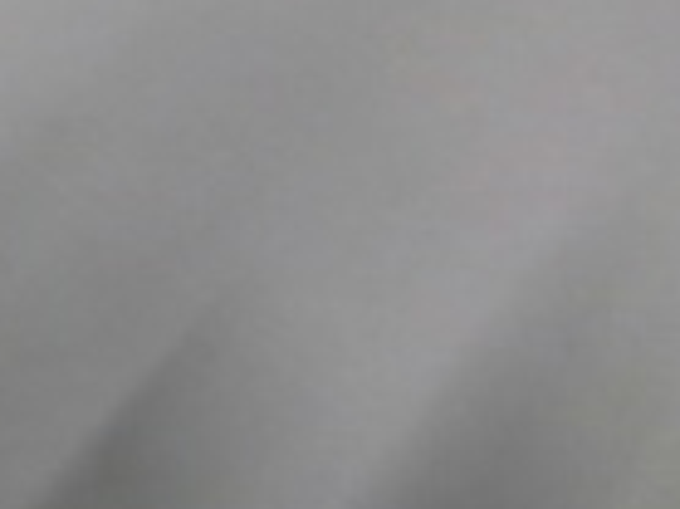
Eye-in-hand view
Prompt: how far is the spot at pixel x=56, y=276 from the spot at pixel x=203, y=457 in real life
Response: Around 3.0 cm, point to point.

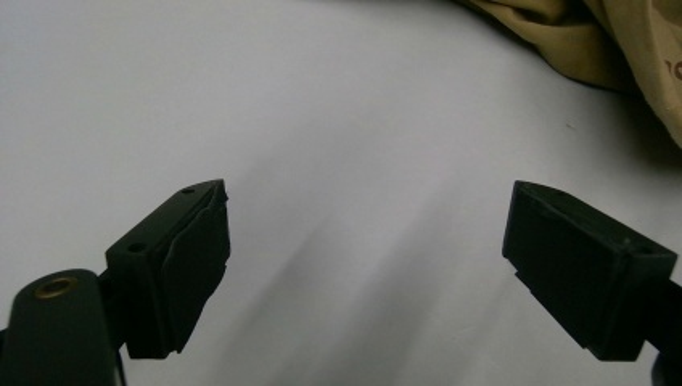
Prompt: how far is the spot at pixel x=414, y=317 from the spot at pixel x=5, y=237 in real life
Response: Around 14.9 cm, point to point.

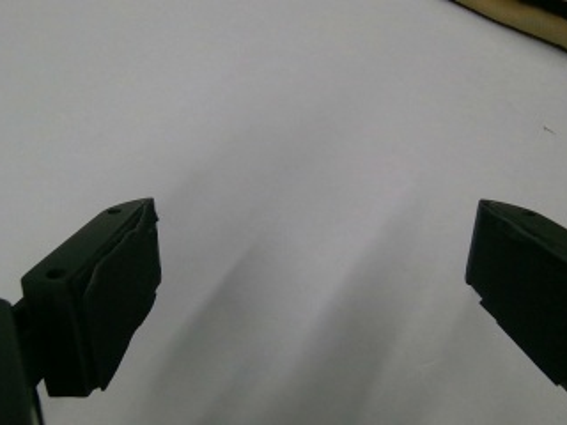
Prompt: how far is the spot at pixel x=493, y=142 from the spot at pixel x=126, y=300 in real life
Response: Around 15.5 cm, point to point.

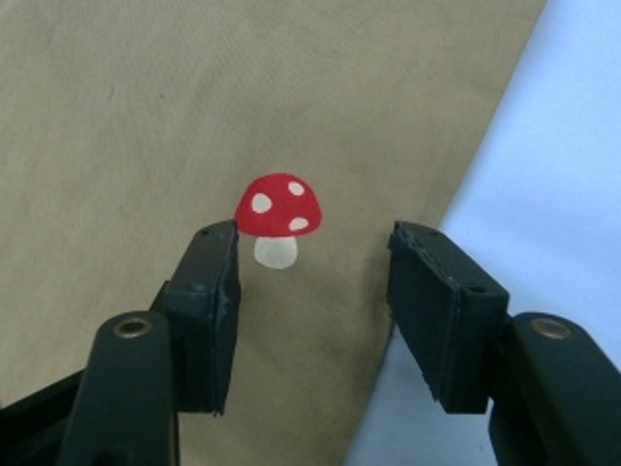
Prompt: how far is the spot at pixel x=134, y=118 from the spot at pixel x=492, y=136 in real life
Response: Around 12.0 cm, point to point.

